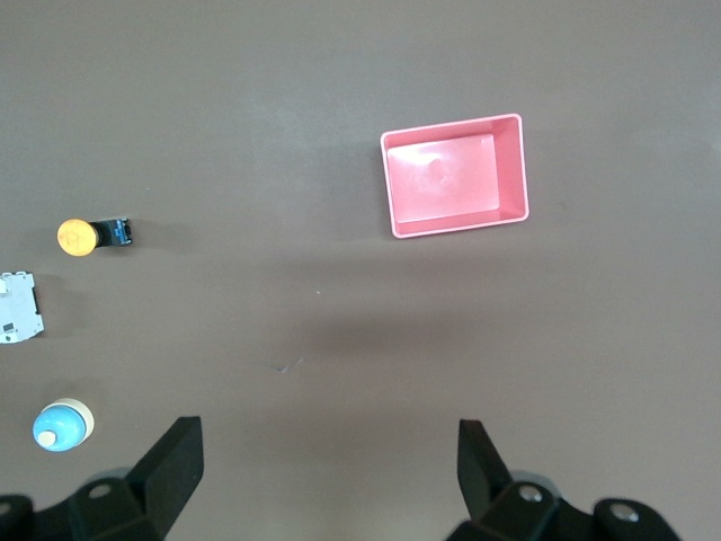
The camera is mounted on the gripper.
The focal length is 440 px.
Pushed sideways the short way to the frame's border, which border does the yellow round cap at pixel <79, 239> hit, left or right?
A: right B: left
B
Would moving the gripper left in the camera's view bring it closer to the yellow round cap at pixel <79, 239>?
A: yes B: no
A
